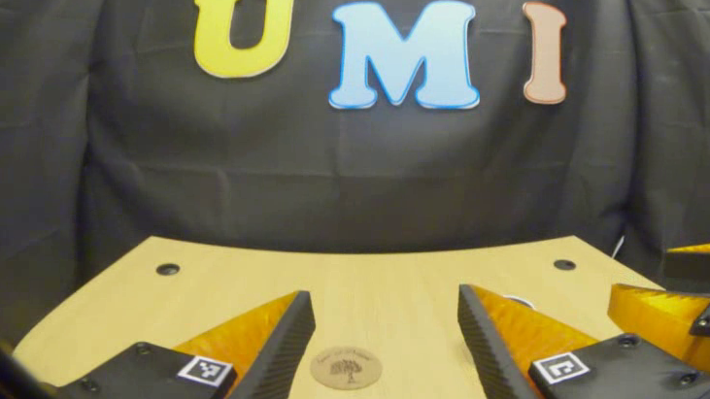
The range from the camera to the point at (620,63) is 61 centimeters.
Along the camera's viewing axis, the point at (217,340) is 11 centimeters out.
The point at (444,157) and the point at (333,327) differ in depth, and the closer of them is the point at (333,327).
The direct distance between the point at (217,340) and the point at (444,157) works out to 76 centimeters.
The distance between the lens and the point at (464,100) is 74 centimeters.
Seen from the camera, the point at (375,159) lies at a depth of 80 centimeters.
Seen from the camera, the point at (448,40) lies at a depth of 69 centimeters.
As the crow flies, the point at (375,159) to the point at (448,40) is 42 centimeters.
